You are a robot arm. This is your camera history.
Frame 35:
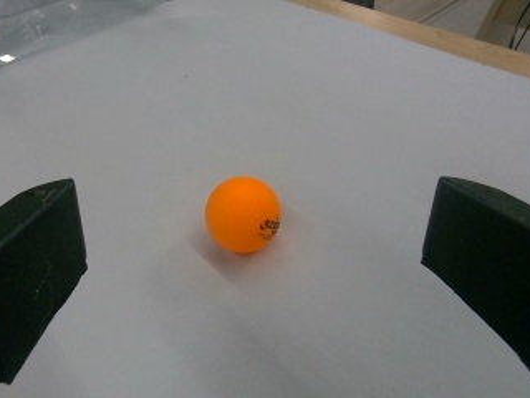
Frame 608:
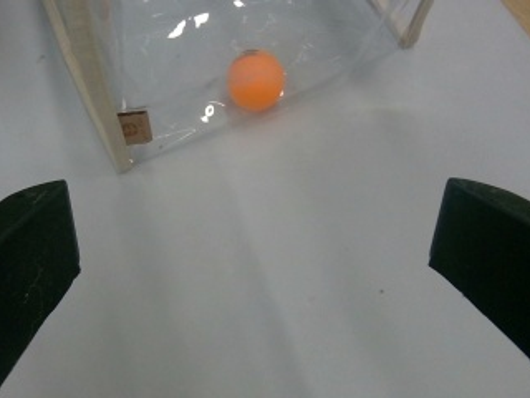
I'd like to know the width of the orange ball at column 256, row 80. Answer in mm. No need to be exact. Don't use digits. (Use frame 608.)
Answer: forty-three millimetres
